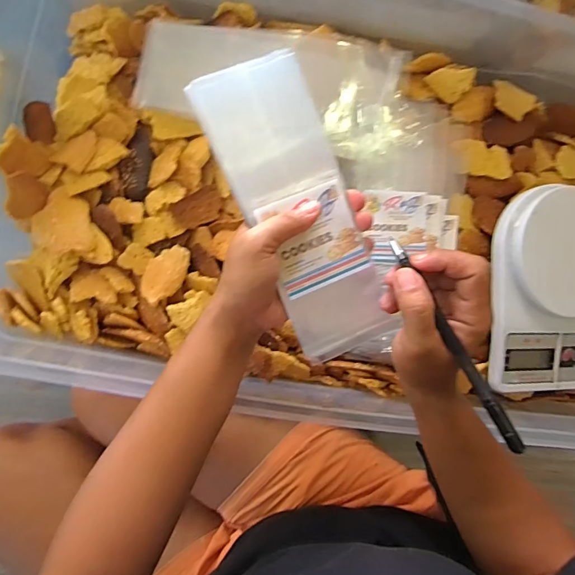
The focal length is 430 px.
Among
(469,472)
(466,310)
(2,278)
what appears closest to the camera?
(466,310)

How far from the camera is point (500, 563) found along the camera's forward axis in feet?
1.168

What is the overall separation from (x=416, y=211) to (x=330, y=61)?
0.185 meters

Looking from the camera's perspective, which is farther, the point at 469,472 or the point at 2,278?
the point at 2,278

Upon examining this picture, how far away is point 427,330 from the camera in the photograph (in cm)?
28.5

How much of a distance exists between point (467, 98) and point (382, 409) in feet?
1.187

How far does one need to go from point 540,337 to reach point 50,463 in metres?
0.571

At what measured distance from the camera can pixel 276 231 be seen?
31.0 cm

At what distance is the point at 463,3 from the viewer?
1.439ft

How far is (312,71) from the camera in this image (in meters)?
0.455

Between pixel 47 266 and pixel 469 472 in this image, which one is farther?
pixel 47 266

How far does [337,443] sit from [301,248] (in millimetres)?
258

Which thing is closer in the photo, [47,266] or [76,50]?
[47,266]

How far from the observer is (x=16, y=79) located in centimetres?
41.9

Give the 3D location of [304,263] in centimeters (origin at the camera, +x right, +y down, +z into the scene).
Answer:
(1.3, -1.9, 33.5)

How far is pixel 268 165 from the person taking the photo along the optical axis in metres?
0.327

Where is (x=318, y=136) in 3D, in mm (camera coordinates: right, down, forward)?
(24, -115, 326)

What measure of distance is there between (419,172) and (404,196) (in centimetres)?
3.0

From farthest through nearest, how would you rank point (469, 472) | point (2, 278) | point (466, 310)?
point (2, 278), point (469, 472), point (466, 310)

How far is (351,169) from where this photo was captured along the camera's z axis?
0.461 m

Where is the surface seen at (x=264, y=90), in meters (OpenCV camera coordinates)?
(-0.017, -0.147, 0.321)

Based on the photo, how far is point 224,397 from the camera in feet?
1.109

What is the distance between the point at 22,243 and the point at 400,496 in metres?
0.473
